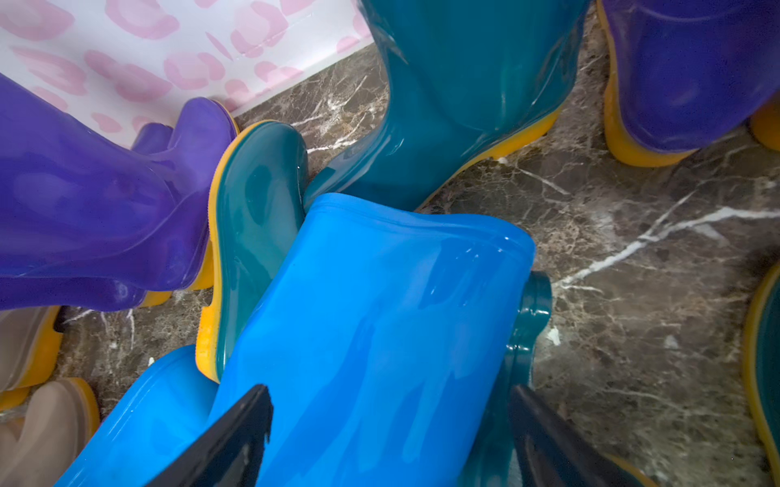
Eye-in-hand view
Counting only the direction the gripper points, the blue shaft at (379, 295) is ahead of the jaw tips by 0.063m.
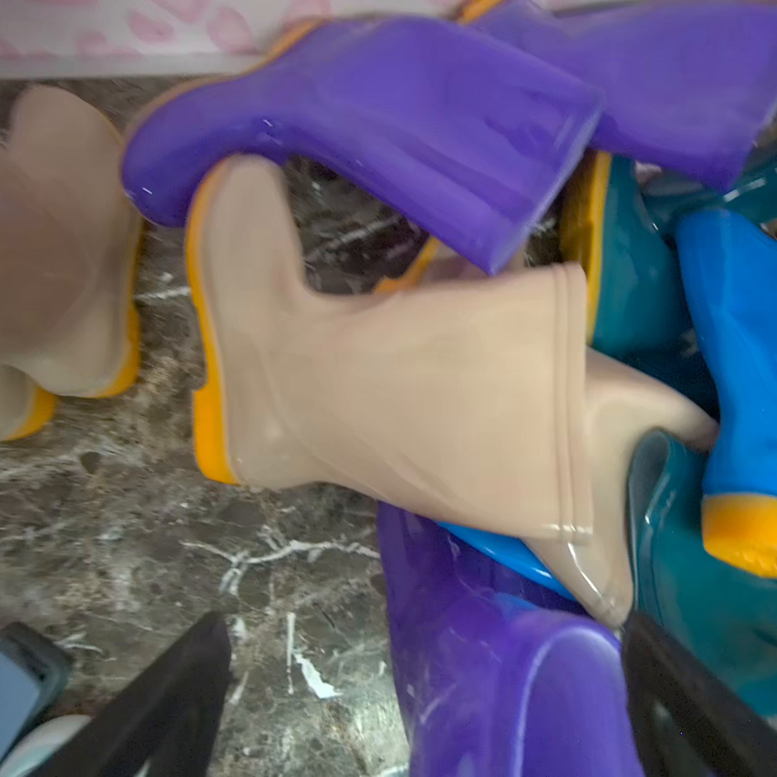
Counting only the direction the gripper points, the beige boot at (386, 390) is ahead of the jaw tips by 0.187m.
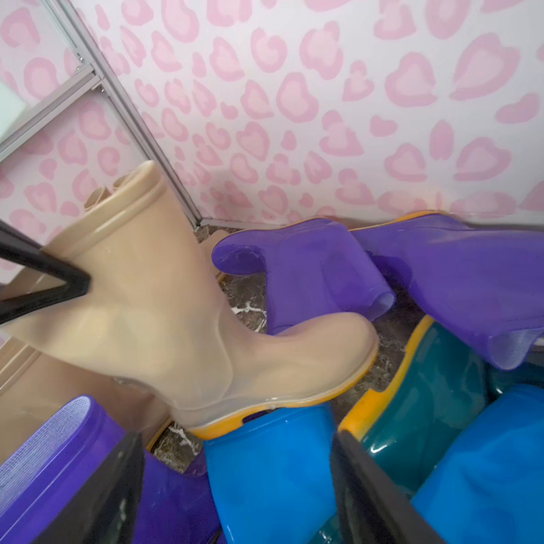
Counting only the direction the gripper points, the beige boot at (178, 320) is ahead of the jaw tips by 0.147m.
